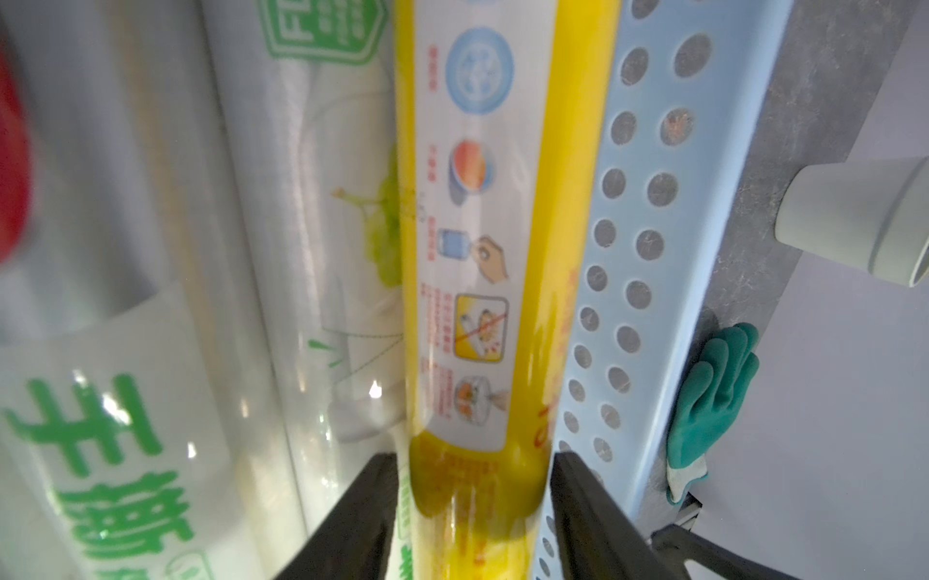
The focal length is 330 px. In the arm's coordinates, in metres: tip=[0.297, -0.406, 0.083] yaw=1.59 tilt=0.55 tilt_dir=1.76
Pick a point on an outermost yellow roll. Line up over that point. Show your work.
Outermost yellow roll: at (479, 486)
Where the gripper would land: (467, 469)
Error right in the image ~ -0.006 m, ignoring height (the point only appears right of the landing spot because of the viewpoint)
Error up in the image ~ 0.014 m, ignoring height (the point only appears below the landing spot because of the viewpoint)
Image right, in the arm's axes = (cos(yaw), sin(yaw)) = (cos(1.59), sin(1.59)) = (-0.019, 1.000)
Image up, in the arm's axes = (-sin(yaw), cos(yaw)) = (-1.000, -0.019)
Move = error right * image right + error up * image up = -0.006 * (-0.019, 1.000) + 0.014 * (-1.000, -0.019) = (-0.014, -0.006) m
Goal = tip + move = (0.297, -0.406) + (-0.014, -0.006) = (0.283, -0.412) m
Length of the move = sqrt((-0.014)**2 + (-0.006)**2) = 0.015 m
Lined up to begin with (within 0.02 m)? 0.015 < 0.02, so yes
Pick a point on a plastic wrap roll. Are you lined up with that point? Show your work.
Plastic wrap roll: at (301, 57)
Where the gripper would land: (467, 469)
Error right in the image ~ -0.025 m
Error up in the image ~ 0.097 m
Image right, in the arm's axes = (cos(yaw), sin(yaw)) = (cos(1.59), sin(1.59)) = (-0.019, 1.000)
Image up, in the arm's axes = (-sin(yaw), cos(yaw)) = (-1.000, -0.019)
Move = error right * image right + error up * image up = -0.025 * (-0.019, 1.000) + 0.097 * (-1.000, -0.019) = (-0.097, -0.027) m
Goal = tip + move = (0.297, -0.406) + (-0.097, -0.027) = (0.200, -0.433) m
Length of the move = sqrt((-0.097)**2 + (-0.027)**2) = 0.101 m
Lined up (within 0.02 m)? 0.101 >= 0.02, so no
